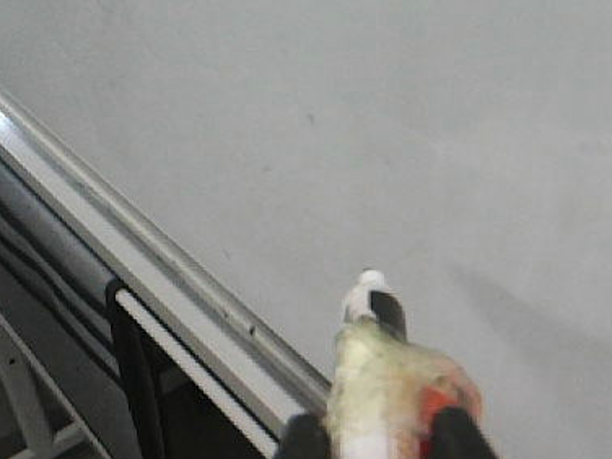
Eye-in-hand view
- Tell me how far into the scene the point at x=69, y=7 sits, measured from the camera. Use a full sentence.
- Looking through the camera, the point at x=69, y=7 is about 41.9cm away.
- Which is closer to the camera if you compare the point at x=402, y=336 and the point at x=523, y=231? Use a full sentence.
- Between the point at x=402, y=336 and the point at x=523, y=231, the one closer to the camera is the point at x=402, y=336.
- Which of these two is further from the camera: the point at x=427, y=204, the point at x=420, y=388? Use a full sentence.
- Of the point at x=427, y=204 and the point at x=420, y=388, the one sitting further away is the point at x=427, y=204.
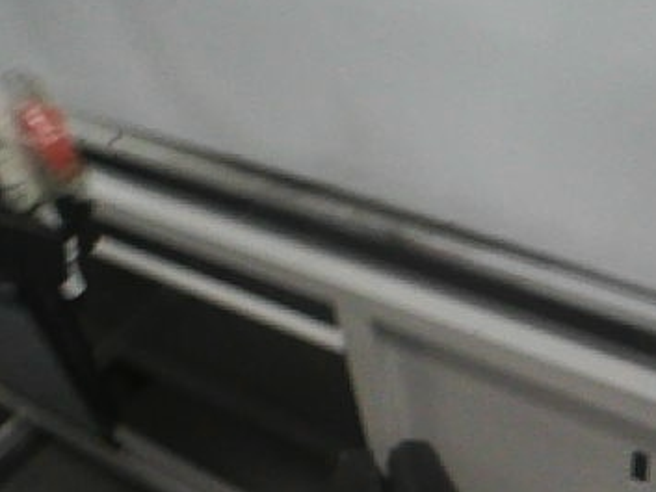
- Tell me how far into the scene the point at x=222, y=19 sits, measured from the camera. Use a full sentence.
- Looking through the camera, the point at x=222, y=19 is about 35.5cm away.
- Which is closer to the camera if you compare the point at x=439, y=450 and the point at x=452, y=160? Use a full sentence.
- Between the point at x=439, y=450 and the point at x=452, y=160, the one closer to the camera is the point at x=452, y=160.
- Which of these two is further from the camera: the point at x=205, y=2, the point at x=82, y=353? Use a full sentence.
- Of the point at x=205, y=2 and the point at x=82, y=353, the one sitting further away is the point at x=82, y=353.
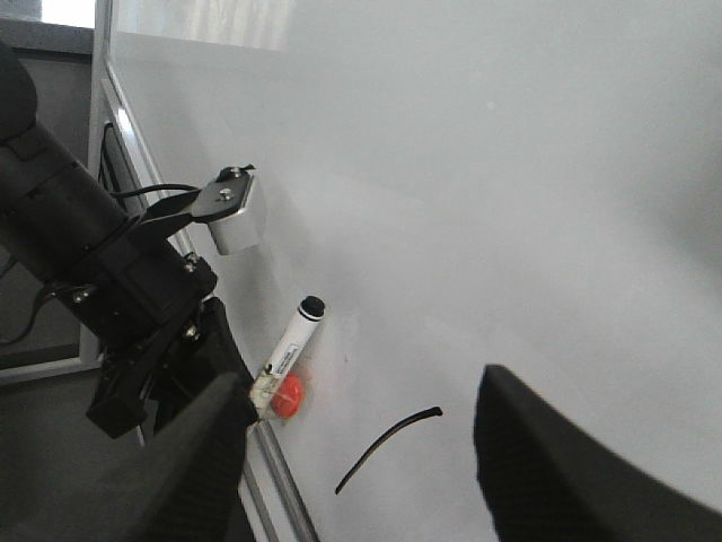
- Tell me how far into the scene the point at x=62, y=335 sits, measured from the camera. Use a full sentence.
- Looking through the camera, the point at x=62, y=335 is about 123.8cm away.
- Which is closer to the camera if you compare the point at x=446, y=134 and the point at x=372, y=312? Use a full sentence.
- Between the point at x=446, y=134 and the point at x=372, y=312, the one closer to the camera is the point at x=446, y=134.
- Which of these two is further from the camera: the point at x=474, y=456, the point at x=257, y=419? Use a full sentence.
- Of the point at x=474, y=456 and the point at x=257, y=419, the one sitting further away is the point at x=257, y=419.
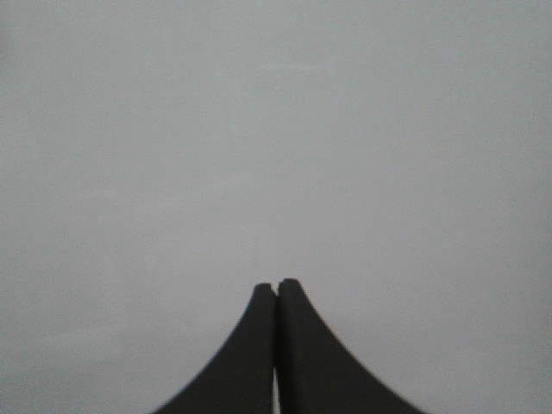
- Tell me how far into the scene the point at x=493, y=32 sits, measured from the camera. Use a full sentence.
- Looking through the camera, the point at x=493, y=32 is about 23.0cm away.
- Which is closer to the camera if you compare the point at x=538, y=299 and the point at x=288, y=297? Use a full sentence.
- Between the point at x=538, y=299 and the point at x=288, y=297, the one closer to the camera is the point at x=288, y=297.
